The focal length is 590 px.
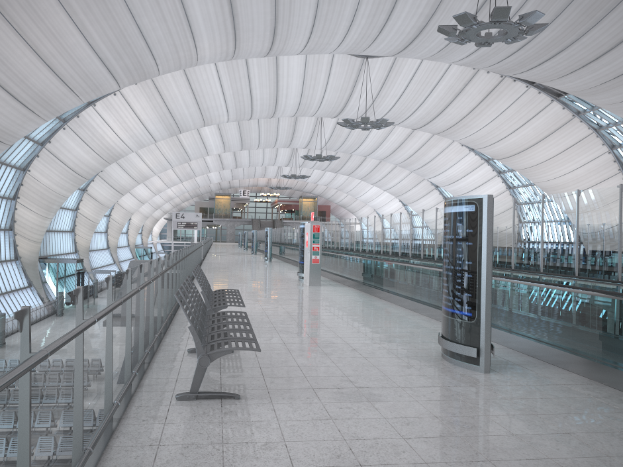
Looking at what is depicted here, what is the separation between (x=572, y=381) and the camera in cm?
594

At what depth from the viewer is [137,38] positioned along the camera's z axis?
85.9 ft

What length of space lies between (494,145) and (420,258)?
38903 mm

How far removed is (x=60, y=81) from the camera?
2663 centimetres

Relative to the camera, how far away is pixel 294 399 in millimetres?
5009

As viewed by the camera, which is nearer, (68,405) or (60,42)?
(68,405)

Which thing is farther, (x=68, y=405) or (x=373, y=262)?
(x=373, y=262)

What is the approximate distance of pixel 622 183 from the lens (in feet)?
159

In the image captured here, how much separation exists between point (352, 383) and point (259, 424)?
149 cm

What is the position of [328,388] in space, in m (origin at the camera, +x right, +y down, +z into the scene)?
(0.16, 1.43, 5.42)

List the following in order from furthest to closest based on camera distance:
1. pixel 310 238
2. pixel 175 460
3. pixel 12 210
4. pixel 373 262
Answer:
pixel 12 210 → pixel 310 238 → pixel 373 262 → pixel 175 460

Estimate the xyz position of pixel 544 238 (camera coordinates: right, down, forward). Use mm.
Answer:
(3910, 89, 9896)

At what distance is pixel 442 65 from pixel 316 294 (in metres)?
32.7

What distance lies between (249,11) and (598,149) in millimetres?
33063

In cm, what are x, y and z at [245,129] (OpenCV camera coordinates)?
(-696, -1092, 6159)

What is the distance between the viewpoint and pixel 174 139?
6009 centimetres

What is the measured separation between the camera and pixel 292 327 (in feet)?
29.6

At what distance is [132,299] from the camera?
18.6ft

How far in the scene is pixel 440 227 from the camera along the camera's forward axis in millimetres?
14483

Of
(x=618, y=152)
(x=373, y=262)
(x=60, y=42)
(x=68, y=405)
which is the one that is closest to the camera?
(x=68, y=405)

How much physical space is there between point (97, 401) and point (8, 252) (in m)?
43.2

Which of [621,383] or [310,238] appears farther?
[310,238]

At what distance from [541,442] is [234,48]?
28.6 metres
